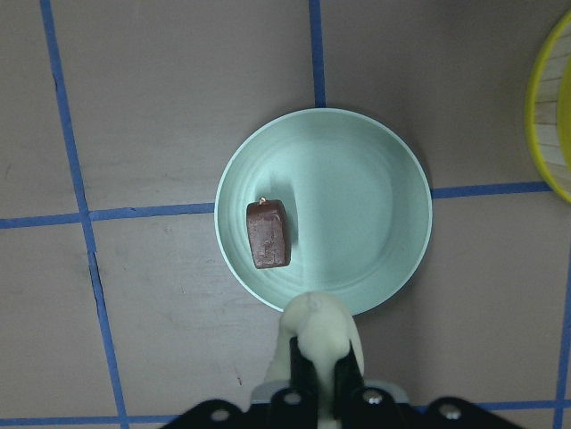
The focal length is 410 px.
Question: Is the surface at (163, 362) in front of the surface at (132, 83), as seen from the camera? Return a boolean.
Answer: false

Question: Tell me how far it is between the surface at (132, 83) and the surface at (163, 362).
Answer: 28.9 cm

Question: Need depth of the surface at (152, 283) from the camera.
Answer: 42.6 cm

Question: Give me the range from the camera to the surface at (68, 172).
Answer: 40.3 cm

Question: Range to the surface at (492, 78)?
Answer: 36.6 cm

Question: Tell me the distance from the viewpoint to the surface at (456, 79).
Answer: 36.7 cm

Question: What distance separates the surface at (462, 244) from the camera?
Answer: 40.2 cm

